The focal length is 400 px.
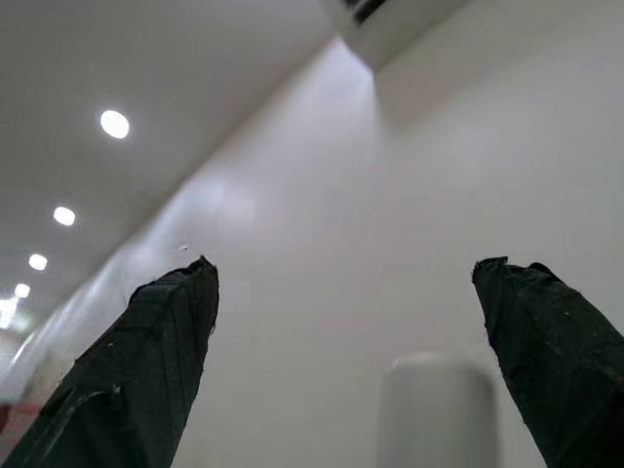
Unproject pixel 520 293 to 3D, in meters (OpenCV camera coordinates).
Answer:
(0.041, 0.013, 0.079)

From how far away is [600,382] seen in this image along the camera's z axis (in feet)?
0.196

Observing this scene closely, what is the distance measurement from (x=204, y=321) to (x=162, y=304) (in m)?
0.021

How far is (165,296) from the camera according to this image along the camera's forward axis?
7.5cm

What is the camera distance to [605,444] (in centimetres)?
6.1

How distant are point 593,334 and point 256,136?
74.9cm

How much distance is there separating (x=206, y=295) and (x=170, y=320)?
0.023 meters

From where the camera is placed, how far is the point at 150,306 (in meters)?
0.074

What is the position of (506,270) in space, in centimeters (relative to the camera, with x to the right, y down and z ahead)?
(4.2, 0.9, 8.7)

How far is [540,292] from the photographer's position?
79 millimetres

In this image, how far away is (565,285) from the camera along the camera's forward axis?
3.21 inches

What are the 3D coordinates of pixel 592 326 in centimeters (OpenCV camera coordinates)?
(4.9, 1.7, 6.9)

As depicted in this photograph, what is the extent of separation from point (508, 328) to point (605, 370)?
0.98 inches

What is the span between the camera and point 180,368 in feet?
0.246

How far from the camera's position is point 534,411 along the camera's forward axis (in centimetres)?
7.6

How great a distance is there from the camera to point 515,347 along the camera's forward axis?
0.266ft
